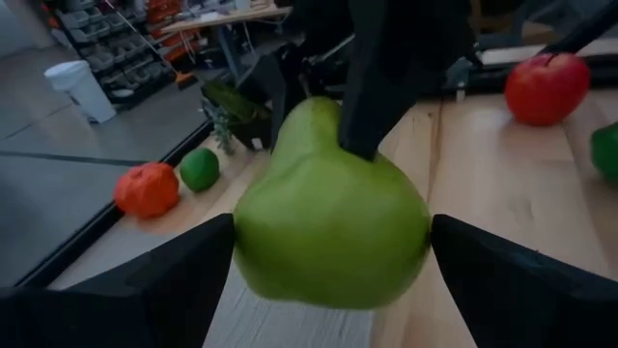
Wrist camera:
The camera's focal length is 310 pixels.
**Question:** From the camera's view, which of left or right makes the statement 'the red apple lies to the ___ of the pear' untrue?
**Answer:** left

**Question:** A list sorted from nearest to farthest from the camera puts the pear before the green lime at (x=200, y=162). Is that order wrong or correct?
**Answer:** correct

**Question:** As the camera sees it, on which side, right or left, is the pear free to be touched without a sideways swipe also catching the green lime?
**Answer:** right

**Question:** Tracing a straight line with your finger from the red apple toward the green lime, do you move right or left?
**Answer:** left

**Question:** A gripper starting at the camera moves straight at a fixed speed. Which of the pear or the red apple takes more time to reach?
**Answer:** the red apple

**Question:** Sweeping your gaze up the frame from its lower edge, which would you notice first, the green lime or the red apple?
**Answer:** the green lime

